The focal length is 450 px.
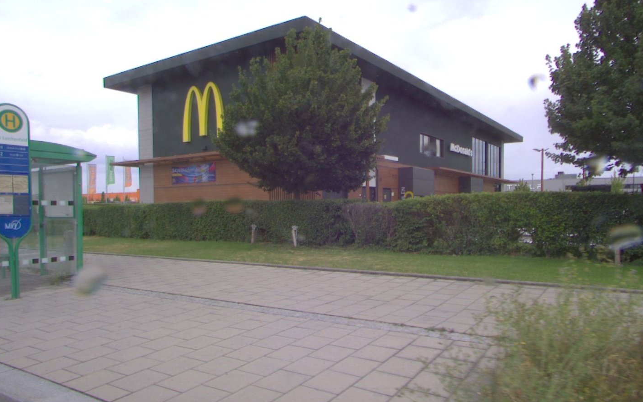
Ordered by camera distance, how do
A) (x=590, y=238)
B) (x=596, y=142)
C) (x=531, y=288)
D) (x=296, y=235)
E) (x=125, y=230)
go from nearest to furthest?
(x=531, y=288), (x=596, y=142), (x=590, y=238), (x=296, y=235), (x=125, y=230)

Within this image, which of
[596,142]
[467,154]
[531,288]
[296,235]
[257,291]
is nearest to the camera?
[531,288]

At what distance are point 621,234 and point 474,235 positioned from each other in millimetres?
3168

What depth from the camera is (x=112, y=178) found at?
7428cm

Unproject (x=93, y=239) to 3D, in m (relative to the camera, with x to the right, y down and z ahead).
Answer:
(-9.44, 1.54, 19.27)

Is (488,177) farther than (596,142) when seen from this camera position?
Yes

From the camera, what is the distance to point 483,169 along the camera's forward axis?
45.8 meters

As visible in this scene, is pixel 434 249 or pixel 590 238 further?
pixel 434 249

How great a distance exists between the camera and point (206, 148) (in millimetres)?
25763

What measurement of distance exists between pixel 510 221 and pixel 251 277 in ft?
20.0

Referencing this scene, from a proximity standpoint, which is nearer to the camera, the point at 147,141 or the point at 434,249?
the point at 434,249

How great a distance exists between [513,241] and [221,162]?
711 inches

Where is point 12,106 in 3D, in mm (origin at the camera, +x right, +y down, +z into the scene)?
(-5028, -1471, 7740)

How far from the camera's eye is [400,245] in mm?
11732

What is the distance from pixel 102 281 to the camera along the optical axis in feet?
27.7

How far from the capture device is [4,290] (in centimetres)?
802

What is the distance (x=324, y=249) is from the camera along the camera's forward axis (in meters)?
12.4

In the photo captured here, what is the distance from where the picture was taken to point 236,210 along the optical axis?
1559 centimetres

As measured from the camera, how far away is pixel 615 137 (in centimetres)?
740

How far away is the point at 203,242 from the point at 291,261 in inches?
249

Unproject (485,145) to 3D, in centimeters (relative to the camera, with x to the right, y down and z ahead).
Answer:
(1768, -573, 4696)

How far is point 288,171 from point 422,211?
420 cm

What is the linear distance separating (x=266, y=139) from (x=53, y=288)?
6.95 m
